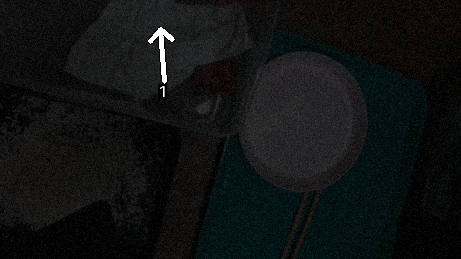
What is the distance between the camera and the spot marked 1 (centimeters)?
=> Roughly 33.0 cm from the viewpoint.
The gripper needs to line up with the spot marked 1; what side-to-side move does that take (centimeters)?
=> I'd say 10.7 cm to the left.
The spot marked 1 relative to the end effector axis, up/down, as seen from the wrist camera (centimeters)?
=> Target offset 1.0 cm up.
